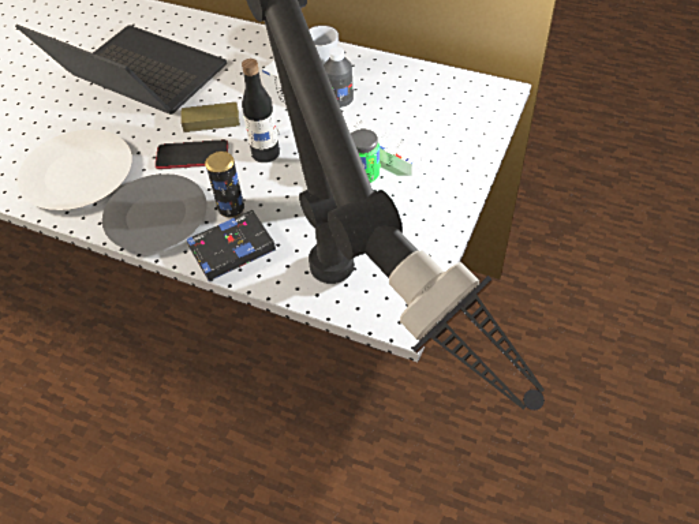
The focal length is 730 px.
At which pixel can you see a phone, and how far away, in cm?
(187, 153), 153.8 cm

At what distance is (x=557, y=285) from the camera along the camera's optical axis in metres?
2.28

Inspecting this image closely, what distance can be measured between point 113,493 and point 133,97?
1.02 m

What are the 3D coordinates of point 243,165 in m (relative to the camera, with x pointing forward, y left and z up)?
(1.521, 0.220, 0.200)

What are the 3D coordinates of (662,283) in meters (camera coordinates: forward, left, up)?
(2.266, -0.970, -0.065)

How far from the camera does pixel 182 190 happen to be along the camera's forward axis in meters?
1.47

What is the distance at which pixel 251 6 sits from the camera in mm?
1005

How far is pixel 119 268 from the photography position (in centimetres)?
239.5

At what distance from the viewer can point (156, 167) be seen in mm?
1519

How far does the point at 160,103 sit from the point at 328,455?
1.01 meters

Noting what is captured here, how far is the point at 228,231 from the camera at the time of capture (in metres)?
1.38

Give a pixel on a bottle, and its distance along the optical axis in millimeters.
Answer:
[258, 115], 1420 millimeters

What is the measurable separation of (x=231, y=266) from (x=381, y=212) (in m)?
0.56

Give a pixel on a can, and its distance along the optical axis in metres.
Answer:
(224, 183), 1.354 metres

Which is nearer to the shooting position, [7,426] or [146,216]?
[146,216]

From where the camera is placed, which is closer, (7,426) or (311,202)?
(311,202)

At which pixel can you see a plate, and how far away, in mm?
(74,169), 1529 mm

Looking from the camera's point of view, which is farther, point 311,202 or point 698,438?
point 698,438

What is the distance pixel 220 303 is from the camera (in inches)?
90.23

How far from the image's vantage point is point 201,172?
1514 millimetres

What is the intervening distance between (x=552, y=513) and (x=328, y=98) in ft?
4.50
